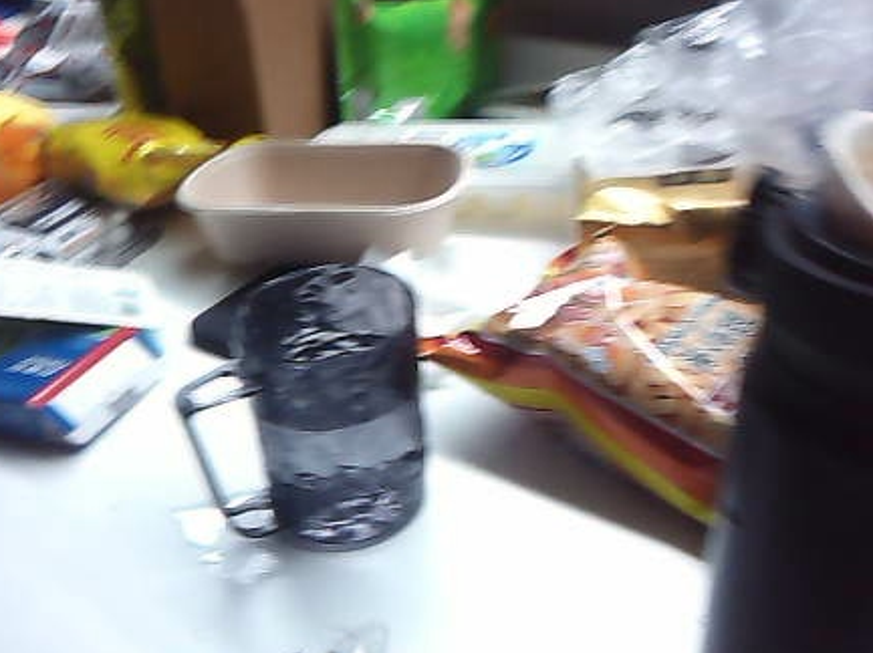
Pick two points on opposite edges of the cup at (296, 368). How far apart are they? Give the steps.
True size ~ 11.5 cm
Endpoints: (290, 272), (308, 546)
Size in pixels = sqrt((308 - 290)**2 + (546 - 272)**2) = 275 px
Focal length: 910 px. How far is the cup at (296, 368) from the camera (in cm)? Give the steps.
Distance = focal length * true size / size in pixels = 910 * 11.5 / 275 = 38.1 cm
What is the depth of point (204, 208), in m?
0.56
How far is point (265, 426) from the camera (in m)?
0.35
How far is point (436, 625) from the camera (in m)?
0.35
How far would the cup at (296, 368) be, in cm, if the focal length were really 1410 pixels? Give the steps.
Distance = focal length * true size / size in pixels = 1410 * 11.5 / 275 = 59.0 cm
